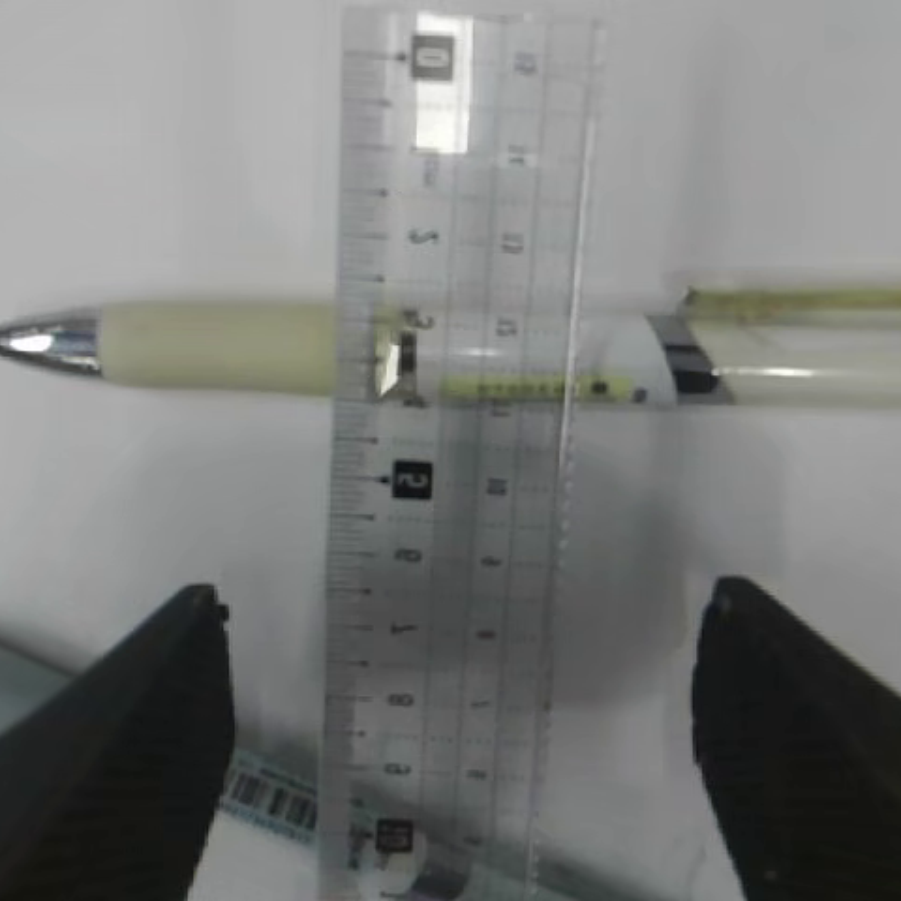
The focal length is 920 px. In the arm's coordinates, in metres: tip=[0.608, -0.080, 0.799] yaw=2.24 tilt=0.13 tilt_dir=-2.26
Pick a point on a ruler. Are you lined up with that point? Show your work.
Ruler: at (466, 107)
Where the gripper would land: (459, 609)
Offset right in the image ≈ 0.001 m
Offset up in the image ≈ 0.063 m
Image right, in the arm's axes = (cos(yaw), sin(yaw)) = (cos(2.24), sin(2.24)) = (-0.620, 0.784)
Image up, in the arm's axes = (-sin(yaw), cos(yaw)) = (-0.784, -0.620)
Move = offset right × image right + offset up × image up = 0.001 × (-0.620, 0.784) + 0.063 × (-0.784, -0.620) = (-0.050, -0.038) m
New position = tip + move = (0.608, -0.080) + (-0.050, -0.038) = (0.558, -0.118) m
Length of the move = √((-0.050)² + (-0.038)²) = 0.063 m
Lined up (within 0.02 m)? 0.063 ≥ 0.02, so no
